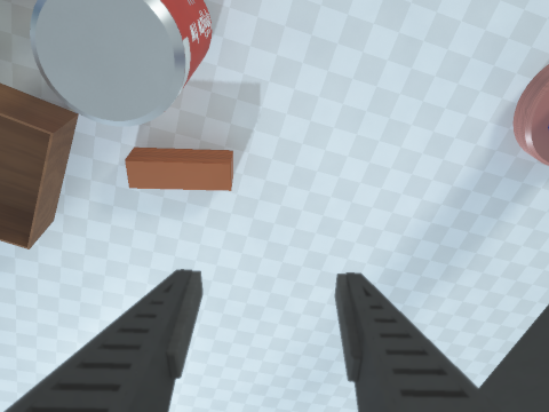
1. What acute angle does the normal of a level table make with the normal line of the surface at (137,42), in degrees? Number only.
0
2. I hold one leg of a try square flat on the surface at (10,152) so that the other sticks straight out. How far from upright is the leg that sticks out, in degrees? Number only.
0
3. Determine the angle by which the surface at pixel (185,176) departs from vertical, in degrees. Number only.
90
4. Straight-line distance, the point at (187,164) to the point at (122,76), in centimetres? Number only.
13
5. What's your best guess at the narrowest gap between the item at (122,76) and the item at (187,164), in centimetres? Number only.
6
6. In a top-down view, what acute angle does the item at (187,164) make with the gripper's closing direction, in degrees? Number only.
2
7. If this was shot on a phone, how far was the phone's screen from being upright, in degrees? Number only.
60
